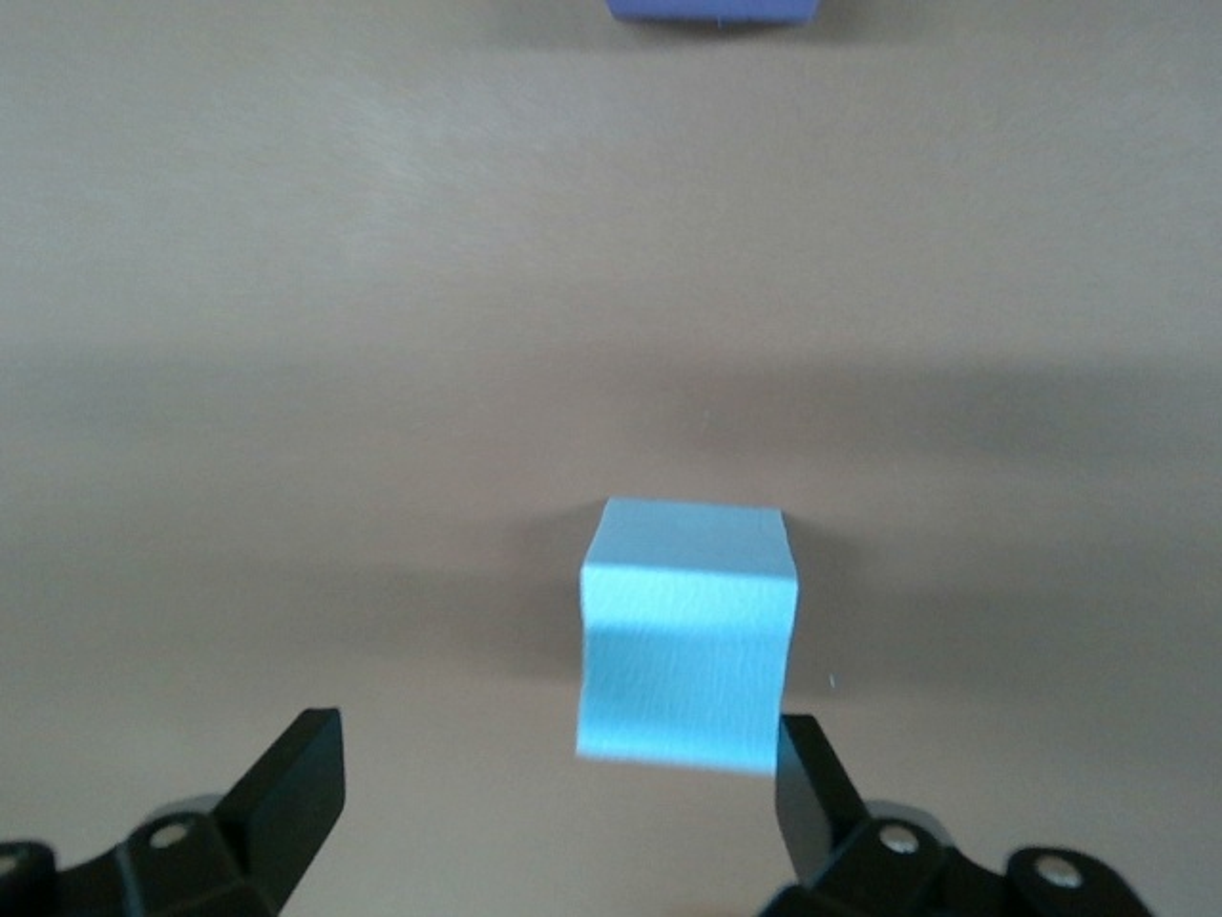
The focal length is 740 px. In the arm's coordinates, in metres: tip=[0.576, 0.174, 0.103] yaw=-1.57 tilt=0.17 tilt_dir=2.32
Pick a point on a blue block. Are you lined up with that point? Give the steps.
Blue block: at (684, 631)
Spot straight below the gripper: (593, 643)
Offset right in the picture ≈ 0.024 m
Offset up in the picture ≈ 0.004 m
Picture right, in the arm's axes = (cos(yaw), sin(yaw)) = (cos(-1.57), sin(-1.57)) = (0.001, -1.000)
Picture up, in the arm's axes = (-sin(yaw), cos(yaw)) = (1.000, 0.001)
Move = offset right × picture right + offset up × picture up = 0.024 × (0.001, -1.000) + 0.004 × (1.000, 0.001) = (0.004, -0.024) m
Target = tip + move = (0.576, 0.174) + (0.004, -0.024) = (0.580, 0.150) m
Distance to move = √(0.004² + (-0.024)²) = 0.024 m
Lined up (within 0.02 m)? 0.024 ≥ 0.02, so no
